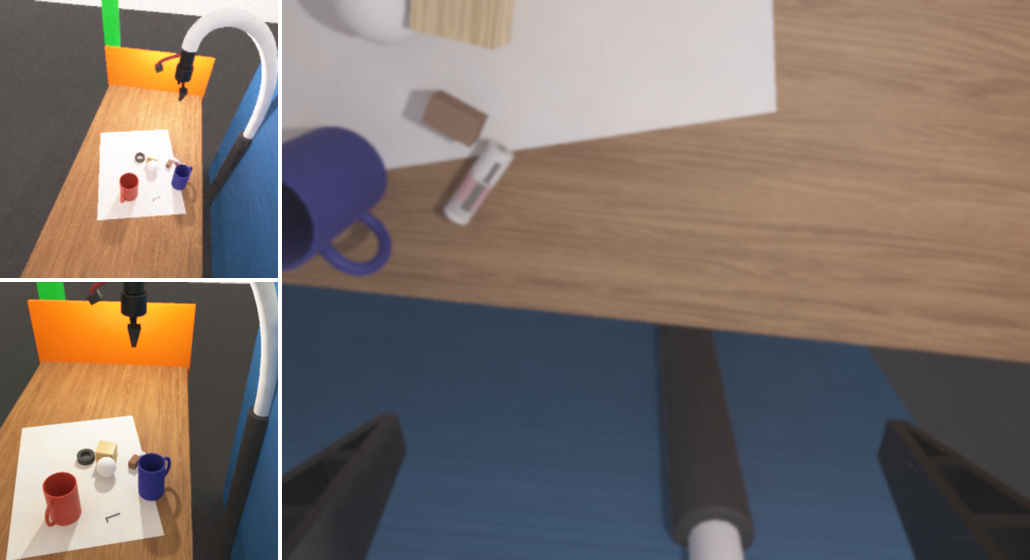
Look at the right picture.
| camera depth of the block near column 454, row 118 | 0.406m |
| the spot at column 630, row 475 depth value | 0.706m |
| camera range to the spot at column 622, row 19 | 0.403m |
| the spot at column 983, row 34 depth from viewpoint | 0.417m |
| the battery near column 479, row 182 compared to the spot at column 848, row 265, nearer | the battery near column 479, row 182 |
